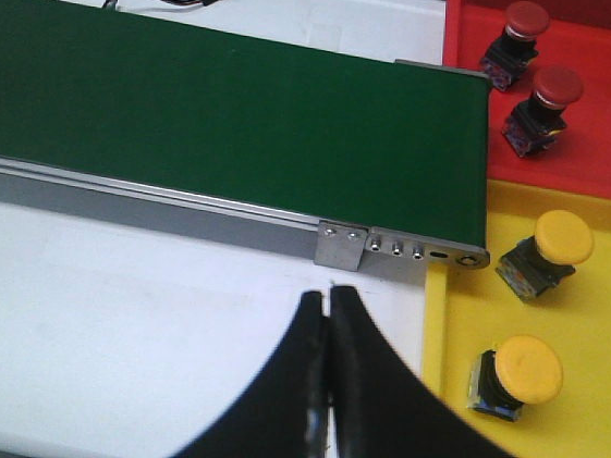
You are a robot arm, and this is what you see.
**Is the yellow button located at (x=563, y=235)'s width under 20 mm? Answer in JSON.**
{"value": false}

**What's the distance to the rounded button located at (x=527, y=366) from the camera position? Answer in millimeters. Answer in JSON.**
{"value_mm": 303}

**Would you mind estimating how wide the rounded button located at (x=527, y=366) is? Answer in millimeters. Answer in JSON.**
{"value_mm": 36}

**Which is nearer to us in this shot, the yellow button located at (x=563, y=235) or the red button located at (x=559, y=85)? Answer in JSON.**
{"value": "yellow button"}

